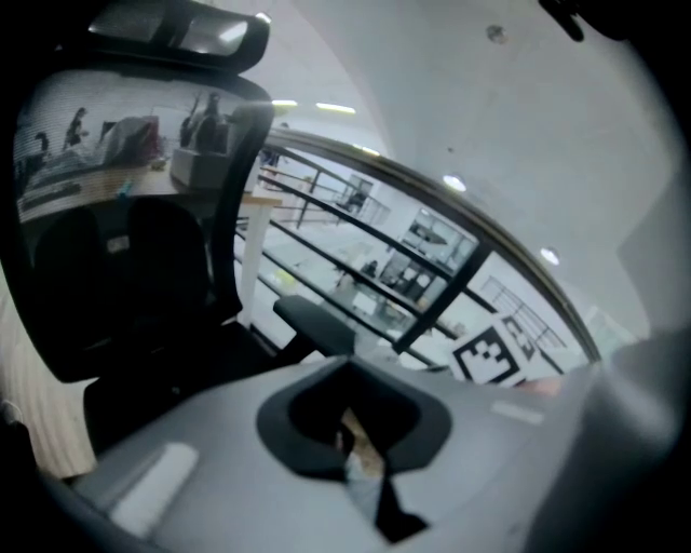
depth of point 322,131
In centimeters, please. 378.5 cm
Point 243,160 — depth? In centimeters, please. 24.4 cm
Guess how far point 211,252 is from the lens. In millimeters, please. 259 mm
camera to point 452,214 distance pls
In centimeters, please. 41.8 cm
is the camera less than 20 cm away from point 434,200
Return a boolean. false
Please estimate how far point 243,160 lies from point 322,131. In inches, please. 213.3 in
